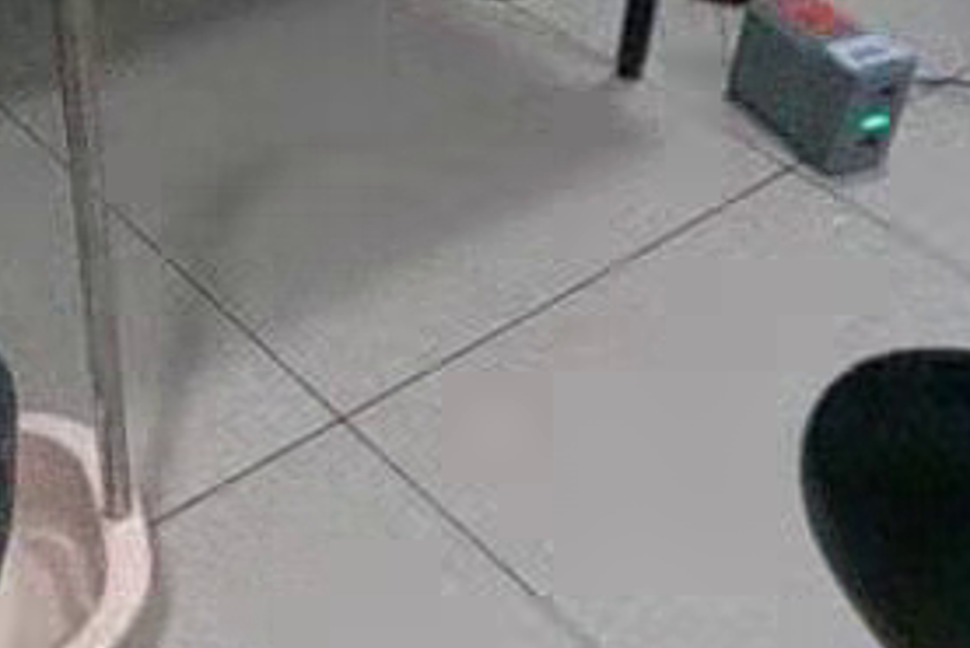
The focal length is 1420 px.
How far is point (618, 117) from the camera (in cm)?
128.6
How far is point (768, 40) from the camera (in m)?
1.259
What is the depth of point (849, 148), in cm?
121.4
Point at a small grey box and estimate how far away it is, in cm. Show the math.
Location: (831, 78)
Endpoints: (741, 27), (893, 133)
Apparent size = sqrt((893 - 741)^2 + (133 - 27)^2) = 185 px
True size ≈ 16.4 cm
Distance from the camera = focal length * true size / apparent size = 1420 * 16.4 / 185 = 125.9 cm
